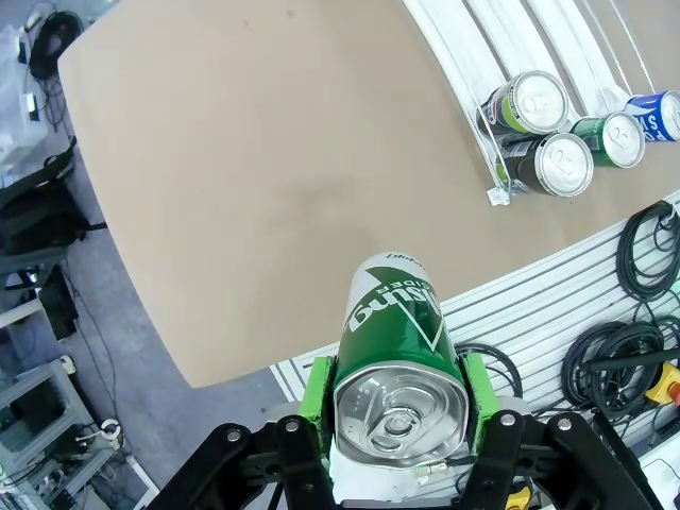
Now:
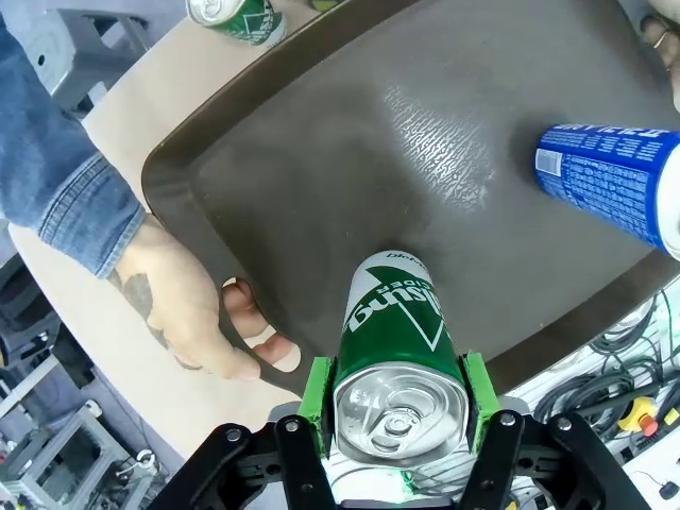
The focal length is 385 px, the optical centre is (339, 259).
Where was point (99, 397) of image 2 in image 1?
[76, 354]
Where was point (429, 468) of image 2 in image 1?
hidden
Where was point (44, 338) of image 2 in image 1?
[32, 278]
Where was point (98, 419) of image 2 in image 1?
[70, 376]
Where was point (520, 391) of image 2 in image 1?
[548, 331]
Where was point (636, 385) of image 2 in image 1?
[666, 345]
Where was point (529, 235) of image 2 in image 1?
out of view
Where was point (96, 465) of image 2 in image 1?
[54, 424]
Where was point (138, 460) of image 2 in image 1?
[102, 429]
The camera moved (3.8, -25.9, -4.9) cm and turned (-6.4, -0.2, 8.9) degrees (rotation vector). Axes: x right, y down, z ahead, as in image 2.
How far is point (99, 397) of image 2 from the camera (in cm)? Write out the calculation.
Same point in image 1: (76, 354)
Lens distortion: too large to triangulate
Depth by eye ~ 178.9 cm
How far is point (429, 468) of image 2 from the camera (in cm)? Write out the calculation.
Same point in image 1: hidden, so can't triangulate
Depth by eye ~ 74.4 cm
